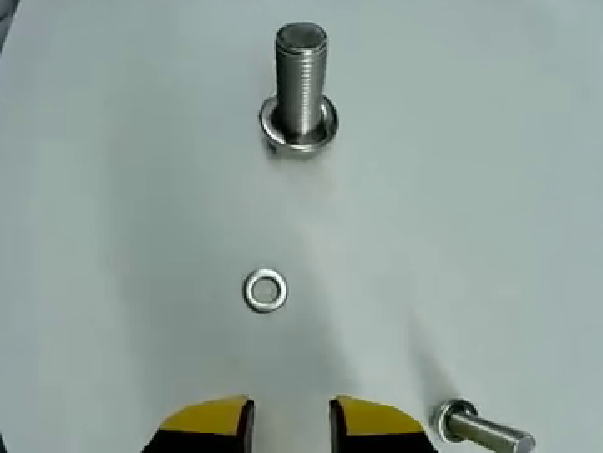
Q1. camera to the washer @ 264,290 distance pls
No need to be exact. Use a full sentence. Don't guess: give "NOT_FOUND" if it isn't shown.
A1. The distance between the lens and the washer @ 264,290 is 0.15 metres.

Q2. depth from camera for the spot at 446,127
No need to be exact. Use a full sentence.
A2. The camera is separated from the spot at 446,127 by 0.18 metres.

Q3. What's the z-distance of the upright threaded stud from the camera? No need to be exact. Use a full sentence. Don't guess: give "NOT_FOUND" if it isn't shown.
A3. The distance between the lens and the upright threaded stud is 0.13 metres.

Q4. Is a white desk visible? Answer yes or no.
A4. Yes.

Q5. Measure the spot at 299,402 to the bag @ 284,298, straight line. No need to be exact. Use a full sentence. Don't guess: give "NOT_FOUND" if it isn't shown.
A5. NOT_FOUND

